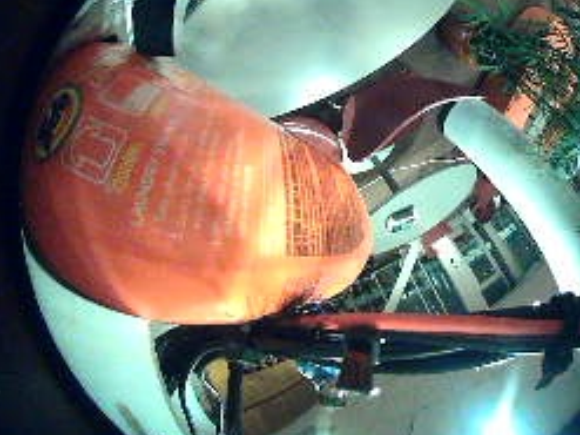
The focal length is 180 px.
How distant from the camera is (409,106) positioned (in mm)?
334

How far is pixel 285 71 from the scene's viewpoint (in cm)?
23.2

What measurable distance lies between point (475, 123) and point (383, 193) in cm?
164.9

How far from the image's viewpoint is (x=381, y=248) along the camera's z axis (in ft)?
4.065

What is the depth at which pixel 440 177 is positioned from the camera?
0.616 meters

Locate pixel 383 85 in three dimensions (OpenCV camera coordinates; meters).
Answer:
(0.321, -0.493, 0.476)

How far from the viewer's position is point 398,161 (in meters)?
2.051

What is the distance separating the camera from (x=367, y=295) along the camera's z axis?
15.271ft

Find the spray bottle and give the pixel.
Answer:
(179, 193)

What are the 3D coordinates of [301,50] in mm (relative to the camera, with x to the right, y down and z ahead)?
(-2, -256, 204)

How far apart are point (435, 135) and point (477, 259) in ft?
12.063

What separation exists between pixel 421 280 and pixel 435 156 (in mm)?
3554

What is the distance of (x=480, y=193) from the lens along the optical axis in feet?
6.545

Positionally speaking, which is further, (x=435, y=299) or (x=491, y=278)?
(x=435, y=299)

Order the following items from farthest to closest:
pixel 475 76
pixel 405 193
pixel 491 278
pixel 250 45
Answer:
pixel 491 278
pixel 475 76
pixel 405 193
pixel 250 45

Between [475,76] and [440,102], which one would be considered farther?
[475,76]

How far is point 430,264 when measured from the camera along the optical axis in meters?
3.733

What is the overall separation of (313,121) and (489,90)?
2.169 metres
